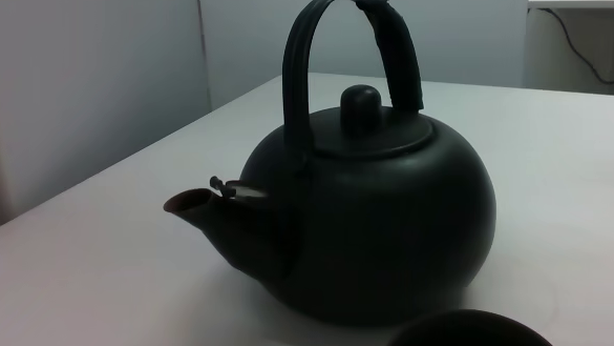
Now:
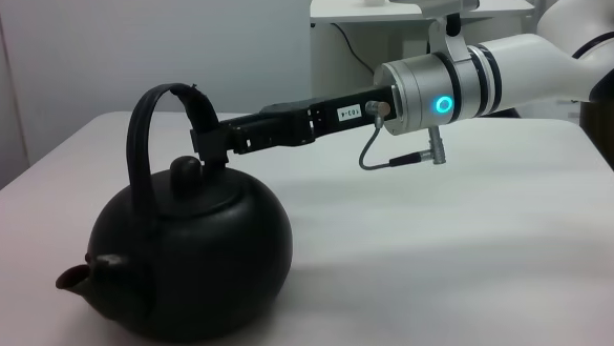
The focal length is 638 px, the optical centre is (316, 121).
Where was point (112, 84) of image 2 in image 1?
hidden
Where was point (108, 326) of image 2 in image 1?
[251, 289]
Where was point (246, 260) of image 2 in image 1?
[427, 226]
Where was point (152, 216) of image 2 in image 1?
[308, 150]
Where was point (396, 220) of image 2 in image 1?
out of view
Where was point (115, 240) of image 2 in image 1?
[263, 177]
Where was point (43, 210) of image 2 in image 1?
[210, 157]
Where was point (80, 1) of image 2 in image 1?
out of view
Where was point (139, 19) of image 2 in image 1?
out of view
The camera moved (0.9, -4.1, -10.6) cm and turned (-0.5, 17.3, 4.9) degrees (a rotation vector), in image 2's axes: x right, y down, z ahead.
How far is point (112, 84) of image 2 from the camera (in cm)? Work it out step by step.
In image 1: hidden, so can't triangulate
Estimated depth ≈ 83.6 cm
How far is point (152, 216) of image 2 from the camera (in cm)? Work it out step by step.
In image 1: (308, 150)
Lens distortion: small
Corrected for the turn = (308, 150) rotated by (0.5, -17.3, -4.9) degrees = (111, 155)
Disparity in y = 155 − 216 = -61 px
Pixels from centre = 155 − 121 = 34 px
Depth = (focal length × move down − pixels from centre × move ahead) ÷ disparity = (638 × (-4.1) − 34 × (-10.6)) ÷ (-61) = (-2615.8 − (-360.4)) ÷ (-61) = -2255.4 ÷ (-61) = 37.0 cm
